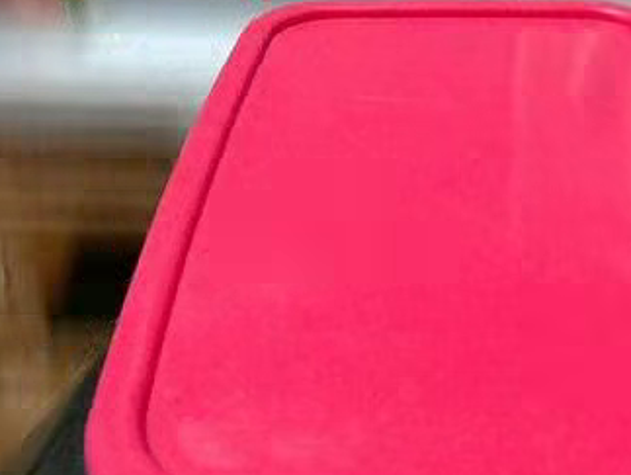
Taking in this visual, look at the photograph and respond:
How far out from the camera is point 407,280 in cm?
6.7

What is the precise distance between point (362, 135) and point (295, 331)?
27 mm

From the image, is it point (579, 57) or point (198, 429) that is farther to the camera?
point (579, 57)

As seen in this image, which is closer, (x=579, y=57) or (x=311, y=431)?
(x=311, y=431)

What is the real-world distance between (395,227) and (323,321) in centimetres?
1.2

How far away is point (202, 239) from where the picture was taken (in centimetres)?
7.1

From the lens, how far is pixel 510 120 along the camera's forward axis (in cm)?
8.3

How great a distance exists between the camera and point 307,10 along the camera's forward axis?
0.340 ft

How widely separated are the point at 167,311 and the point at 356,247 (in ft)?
0.06

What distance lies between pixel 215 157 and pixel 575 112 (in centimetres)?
3.8

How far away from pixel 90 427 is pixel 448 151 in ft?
0.14

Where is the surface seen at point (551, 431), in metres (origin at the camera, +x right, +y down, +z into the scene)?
(0.017, 0.014, 0.056)

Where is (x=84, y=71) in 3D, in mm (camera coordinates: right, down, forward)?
(-124, -90, 441)

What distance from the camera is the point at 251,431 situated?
0.06 m

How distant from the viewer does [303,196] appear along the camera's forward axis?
7.5 cm

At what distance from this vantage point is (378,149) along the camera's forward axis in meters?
0.08

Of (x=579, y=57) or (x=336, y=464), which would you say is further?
(x=579, y=57)

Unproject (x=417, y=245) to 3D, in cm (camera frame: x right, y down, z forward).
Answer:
(0.9, 0.1, 7.0)

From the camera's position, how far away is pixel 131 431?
59 mm

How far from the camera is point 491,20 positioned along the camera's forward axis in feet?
0.33

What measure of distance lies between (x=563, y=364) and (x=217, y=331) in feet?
0.09
